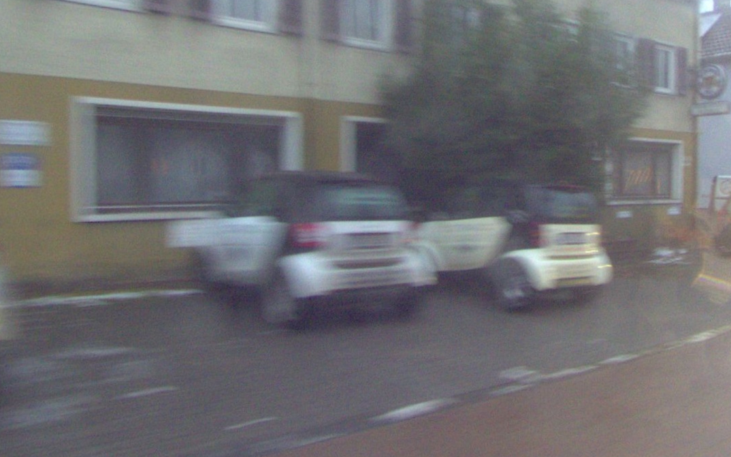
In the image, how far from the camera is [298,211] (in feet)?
21.9

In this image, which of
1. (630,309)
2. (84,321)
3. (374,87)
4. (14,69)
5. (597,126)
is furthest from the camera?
(374,87)

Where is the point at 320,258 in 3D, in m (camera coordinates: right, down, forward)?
(-0.42, 0.27, 6.58)

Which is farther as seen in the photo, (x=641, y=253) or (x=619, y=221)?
(x=619, y=221)

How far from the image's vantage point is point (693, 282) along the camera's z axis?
33.6ft

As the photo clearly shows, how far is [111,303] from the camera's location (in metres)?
8.10

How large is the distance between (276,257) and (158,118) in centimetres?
412

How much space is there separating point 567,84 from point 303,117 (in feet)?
13.9

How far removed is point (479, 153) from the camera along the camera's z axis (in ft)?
33.8

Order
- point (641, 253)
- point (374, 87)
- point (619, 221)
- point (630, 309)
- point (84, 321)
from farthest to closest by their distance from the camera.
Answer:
point (619, 221)
point (641, 253)
point (374, 87)
point (630, 309)
point (84, 321)

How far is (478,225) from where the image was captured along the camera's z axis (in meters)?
8.52

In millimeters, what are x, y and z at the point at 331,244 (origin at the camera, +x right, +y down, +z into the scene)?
(-316, 141, 6628)

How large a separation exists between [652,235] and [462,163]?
8.39m

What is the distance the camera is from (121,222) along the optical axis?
9.65 m

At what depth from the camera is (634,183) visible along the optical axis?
55.6 ft

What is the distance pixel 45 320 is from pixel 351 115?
6022 mm

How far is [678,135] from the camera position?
1698cm

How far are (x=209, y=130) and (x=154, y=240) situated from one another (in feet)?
6.47

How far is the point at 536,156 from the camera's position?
35.1ft

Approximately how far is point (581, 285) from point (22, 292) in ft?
22.2

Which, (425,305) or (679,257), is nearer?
(425,305)

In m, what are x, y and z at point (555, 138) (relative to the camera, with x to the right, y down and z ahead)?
(3.14, -1.42, 10.86)

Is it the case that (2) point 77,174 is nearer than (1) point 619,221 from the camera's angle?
Yes
